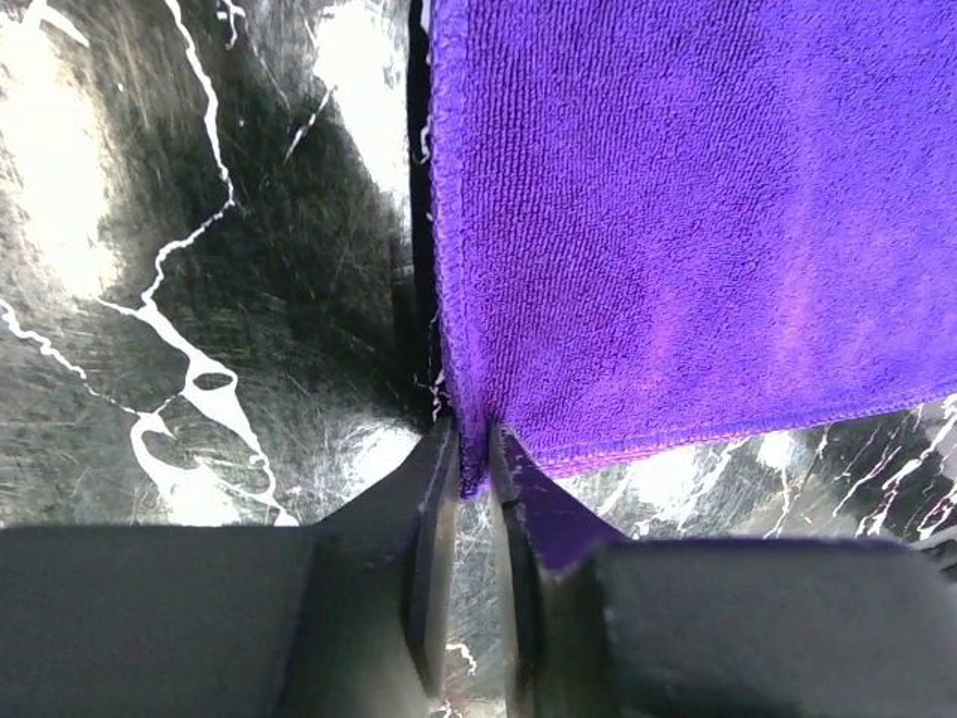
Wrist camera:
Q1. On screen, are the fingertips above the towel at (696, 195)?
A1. no

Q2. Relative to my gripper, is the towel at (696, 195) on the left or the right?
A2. right

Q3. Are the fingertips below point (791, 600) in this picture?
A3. no

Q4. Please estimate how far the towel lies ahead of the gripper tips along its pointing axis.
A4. about 35 millimetres

